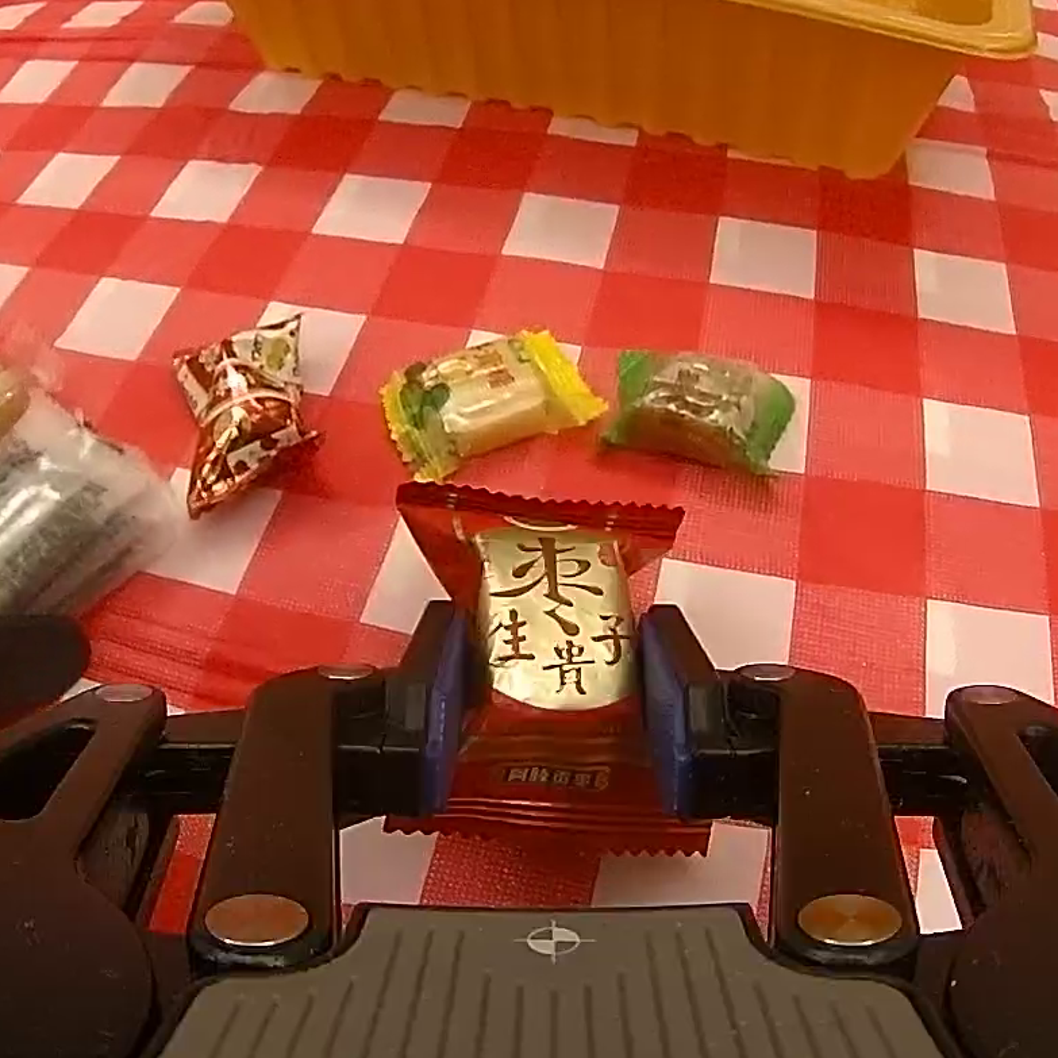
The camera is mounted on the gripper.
Suppose the green packet at (685, 406) leans over sideways onto the yellow packet at (460, 406). Which side of the green packet at (685, 406) should be propped, left or right, camera's view?
A) right
B) left
B
To wedge a folded napkin into the gap between the yellow packet at (460, 406) and the green packet at (685, 406), which side of the green packet at (685, 406) should it go against, from the camera's view: left or right?
A) left
B) right
A
If the camera focused exactly on the green packet at (685, 406), would the red candy wrapper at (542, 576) be blurred because it lies in front of the focus or behind the focus?
A) in front of the focus
B) behind the focus
A
